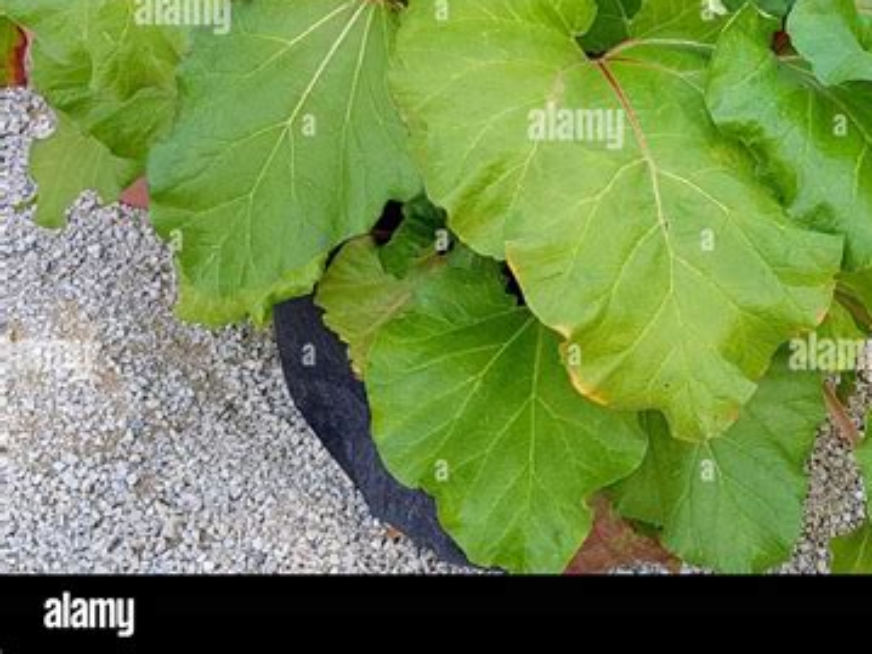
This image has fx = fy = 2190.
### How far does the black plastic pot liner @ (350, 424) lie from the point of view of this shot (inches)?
Approximately 76.1 inches

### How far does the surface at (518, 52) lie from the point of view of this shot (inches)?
Approximately 60.1 inches

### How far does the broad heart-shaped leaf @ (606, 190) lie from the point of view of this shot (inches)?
Approximately 58.5 inches

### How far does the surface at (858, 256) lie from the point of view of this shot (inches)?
Approximately 59.3 inches

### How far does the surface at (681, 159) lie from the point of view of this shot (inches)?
Approximately 59.5 inches

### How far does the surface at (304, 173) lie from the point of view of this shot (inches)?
Approximately 61.6 inches

